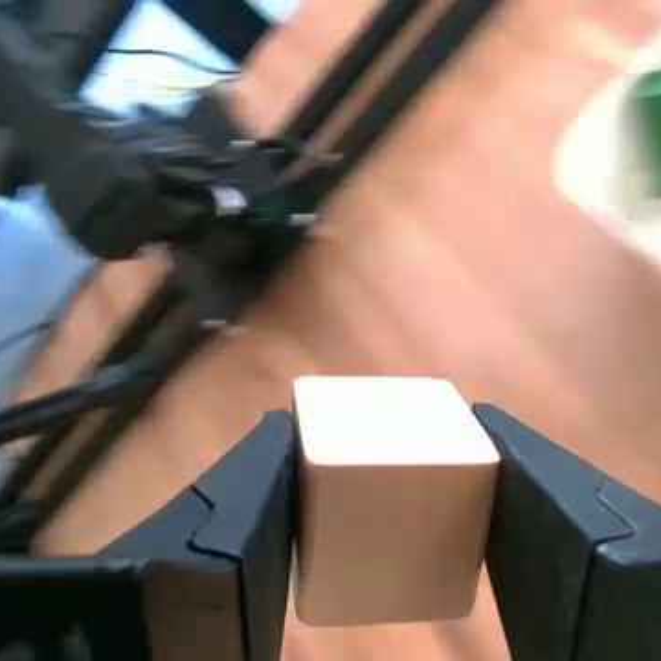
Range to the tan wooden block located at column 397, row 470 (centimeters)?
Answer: ~8.2 cm
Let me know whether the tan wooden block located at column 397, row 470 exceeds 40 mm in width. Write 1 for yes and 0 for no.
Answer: 0
